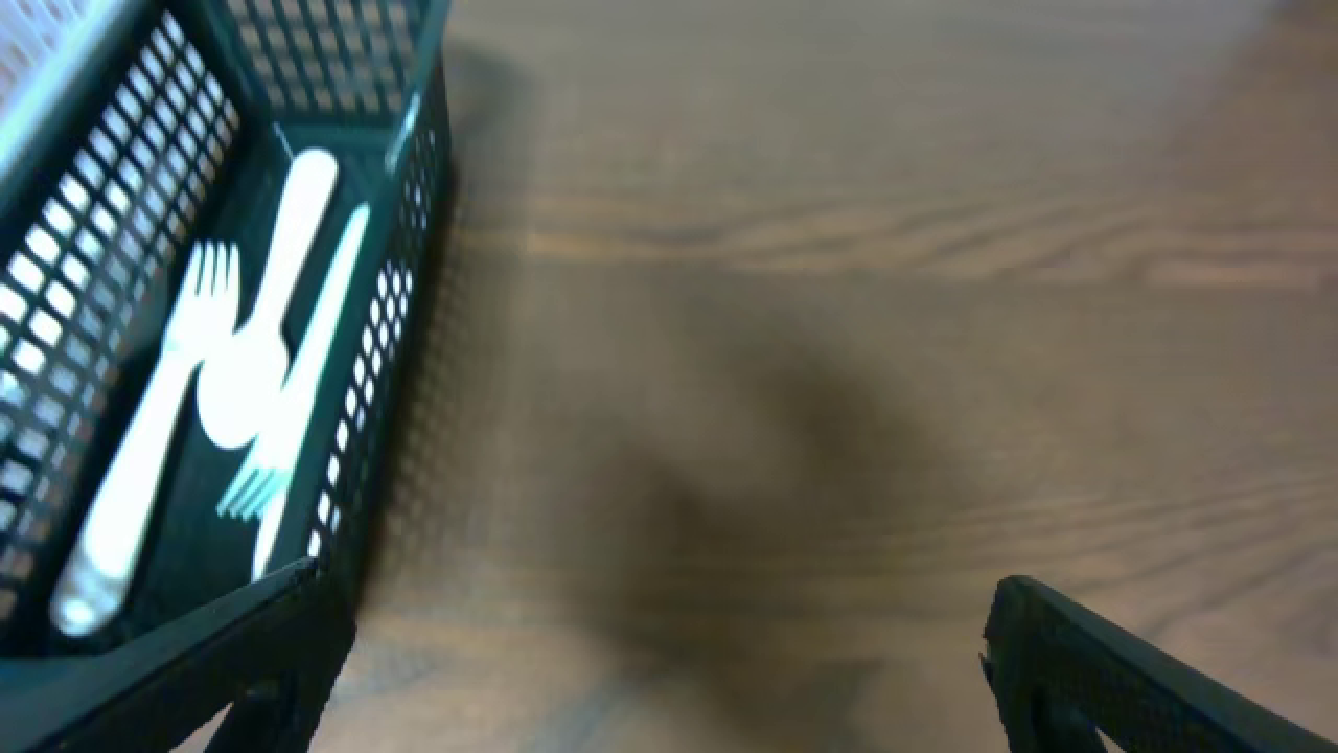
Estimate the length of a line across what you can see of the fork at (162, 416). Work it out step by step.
Physical size ≈ 17.1 cm
Edge pixels: (72, 637), (232, 246)
Size in the image = sqrt((232 - 72)^2 + (637 - 246)^2) = 422 px
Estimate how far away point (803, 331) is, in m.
0.321
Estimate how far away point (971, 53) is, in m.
0.440
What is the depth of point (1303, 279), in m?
0.359
